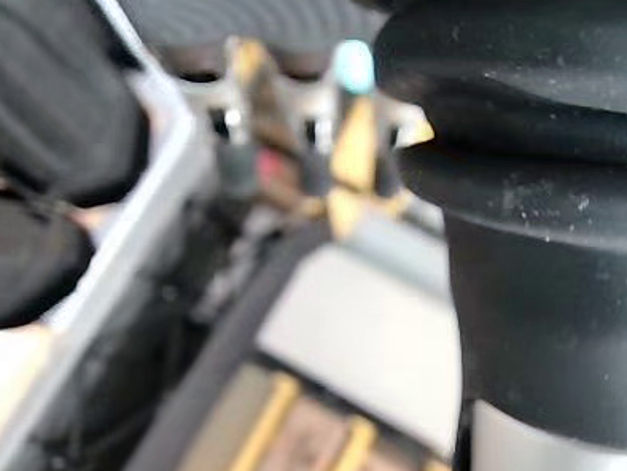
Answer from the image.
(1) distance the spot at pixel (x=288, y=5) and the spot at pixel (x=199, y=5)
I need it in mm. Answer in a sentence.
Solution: The distance of the spot at pixel (x=288, y=5) from the spot at pixel (x=199, y=5) is about 17 millimetres.
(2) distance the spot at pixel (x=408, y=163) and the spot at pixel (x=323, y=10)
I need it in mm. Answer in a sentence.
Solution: The distance of the spot at pixel (x=408, y=163) from the spot at pixel (x=323, y=10) is about 40 millimetres.
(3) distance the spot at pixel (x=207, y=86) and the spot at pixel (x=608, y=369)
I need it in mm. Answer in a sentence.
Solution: The distance of the spot at pixel (x=207, y=86) from the spot at pixel (x=608, y=369) is about 111 millimetres.
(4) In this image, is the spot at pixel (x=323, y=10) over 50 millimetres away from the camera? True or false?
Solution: True.
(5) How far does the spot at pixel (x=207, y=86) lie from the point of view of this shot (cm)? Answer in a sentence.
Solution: Looking through the camera, the spot at pixel (x=207, y=86) is about 13.1 centimetres away.
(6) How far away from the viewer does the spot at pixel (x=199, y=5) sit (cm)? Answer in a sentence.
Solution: From where the picture was taken, the spot at pixel (x=199, y=5) is about 9.6 centimetres away.
